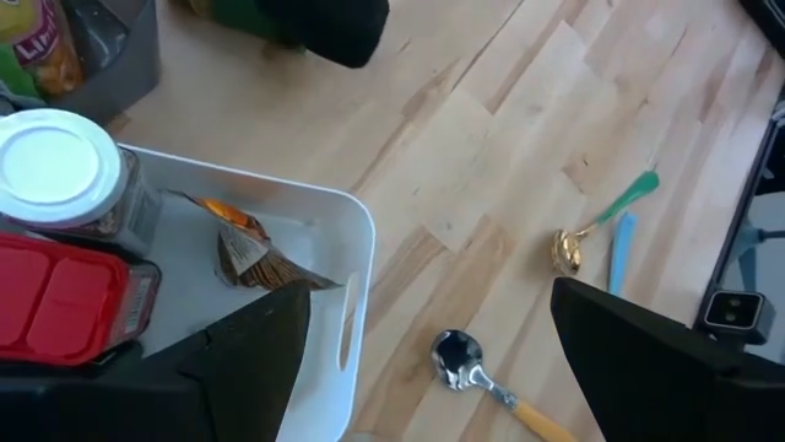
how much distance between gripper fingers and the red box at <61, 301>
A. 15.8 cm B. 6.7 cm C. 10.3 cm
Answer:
A
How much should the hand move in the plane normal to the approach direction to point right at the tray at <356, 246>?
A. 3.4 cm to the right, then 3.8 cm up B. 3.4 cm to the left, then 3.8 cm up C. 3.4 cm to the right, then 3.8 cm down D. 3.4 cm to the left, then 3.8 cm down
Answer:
D
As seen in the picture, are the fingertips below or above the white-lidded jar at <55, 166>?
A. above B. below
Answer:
B
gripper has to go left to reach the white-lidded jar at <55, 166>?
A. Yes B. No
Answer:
A
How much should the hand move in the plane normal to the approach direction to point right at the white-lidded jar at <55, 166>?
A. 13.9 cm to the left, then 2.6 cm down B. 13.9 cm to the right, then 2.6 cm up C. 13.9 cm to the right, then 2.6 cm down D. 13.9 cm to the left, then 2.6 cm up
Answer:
D
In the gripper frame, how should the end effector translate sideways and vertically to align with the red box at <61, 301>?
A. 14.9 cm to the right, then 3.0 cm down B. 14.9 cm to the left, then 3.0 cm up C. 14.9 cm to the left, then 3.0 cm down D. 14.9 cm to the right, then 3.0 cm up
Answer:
C
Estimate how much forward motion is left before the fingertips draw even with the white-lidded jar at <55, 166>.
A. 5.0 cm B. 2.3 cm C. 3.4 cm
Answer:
A
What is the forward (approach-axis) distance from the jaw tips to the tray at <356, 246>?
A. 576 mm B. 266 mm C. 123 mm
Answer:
C
